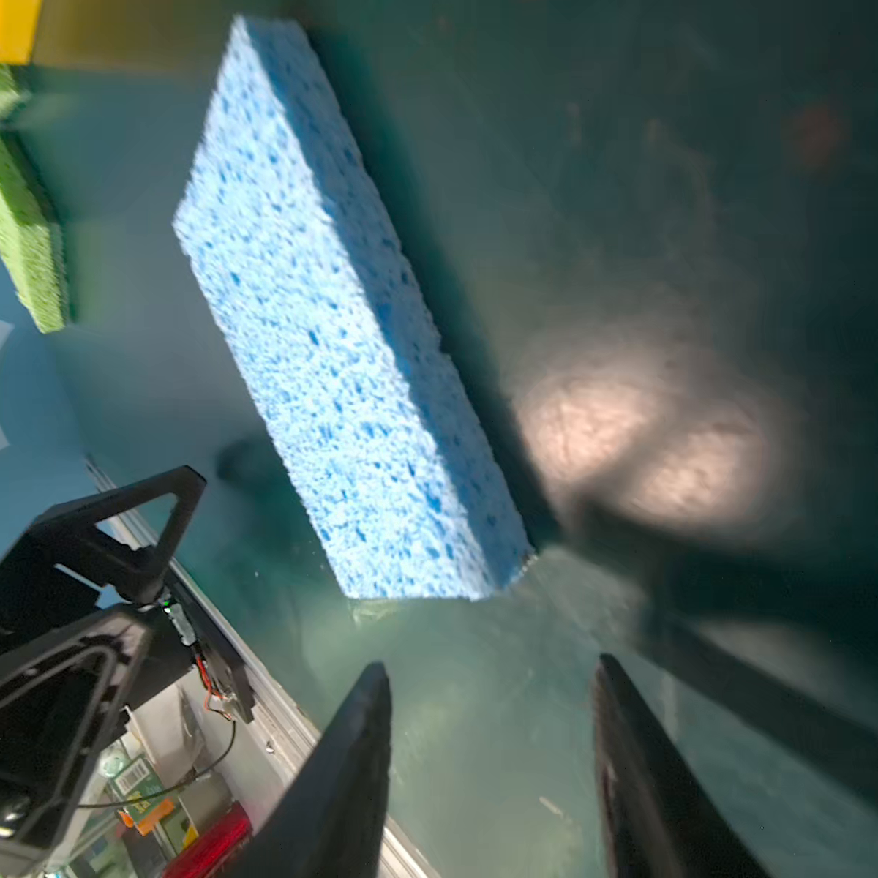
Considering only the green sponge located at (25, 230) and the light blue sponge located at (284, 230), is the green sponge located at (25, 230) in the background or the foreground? the background
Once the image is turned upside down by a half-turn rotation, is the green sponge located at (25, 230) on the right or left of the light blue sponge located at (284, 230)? right
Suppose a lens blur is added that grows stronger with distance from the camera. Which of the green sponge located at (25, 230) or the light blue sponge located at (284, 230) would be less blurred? the light blue sponge
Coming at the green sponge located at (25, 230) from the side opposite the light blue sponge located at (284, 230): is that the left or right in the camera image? left
